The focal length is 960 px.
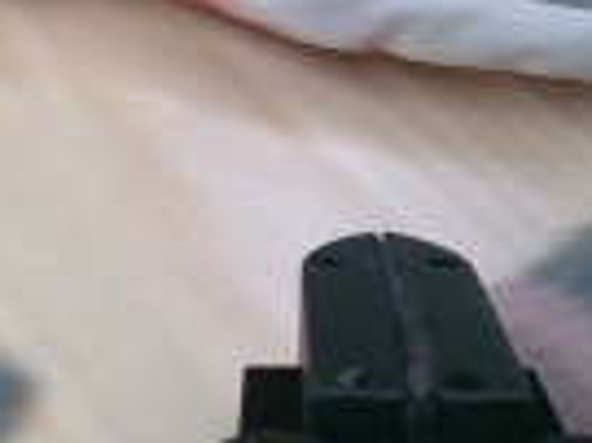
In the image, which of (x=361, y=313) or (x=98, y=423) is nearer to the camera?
(x=361, y=313)

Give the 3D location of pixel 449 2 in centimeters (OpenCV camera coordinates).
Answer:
(2.5, -3.6, 15.6)

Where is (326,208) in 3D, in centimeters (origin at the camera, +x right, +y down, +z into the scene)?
(0.5, -0.2, 16.6)

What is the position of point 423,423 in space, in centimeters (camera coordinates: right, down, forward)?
(1.0, 1.6, 7.4)

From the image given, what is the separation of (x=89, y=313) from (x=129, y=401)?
0.056ft

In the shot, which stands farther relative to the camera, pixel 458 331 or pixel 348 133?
pixel 348 133

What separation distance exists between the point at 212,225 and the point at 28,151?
0.125 ft

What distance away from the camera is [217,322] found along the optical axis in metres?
0.157

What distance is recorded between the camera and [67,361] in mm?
154

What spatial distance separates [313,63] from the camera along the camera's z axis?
0.181 metres

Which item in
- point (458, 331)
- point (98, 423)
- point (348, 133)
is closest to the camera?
point (458, 331)

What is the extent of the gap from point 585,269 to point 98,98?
0.093 metres

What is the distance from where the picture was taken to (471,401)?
0.241 feet

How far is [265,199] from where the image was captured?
16.8 centimetres

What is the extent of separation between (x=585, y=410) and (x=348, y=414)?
0.085m

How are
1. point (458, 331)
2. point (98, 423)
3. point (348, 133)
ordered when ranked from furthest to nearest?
point (348, 133) > point (98, 423) > point (458, 331)

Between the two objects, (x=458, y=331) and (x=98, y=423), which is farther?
(x=98, y=423)

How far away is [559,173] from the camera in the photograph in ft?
0.553

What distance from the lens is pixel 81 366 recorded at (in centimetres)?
15.4

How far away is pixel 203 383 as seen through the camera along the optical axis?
15.2 cm

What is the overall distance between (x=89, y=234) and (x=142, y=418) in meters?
0.035

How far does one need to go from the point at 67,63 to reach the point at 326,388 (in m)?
0.126

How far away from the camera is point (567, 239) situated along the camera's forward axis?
16.2 centimetres
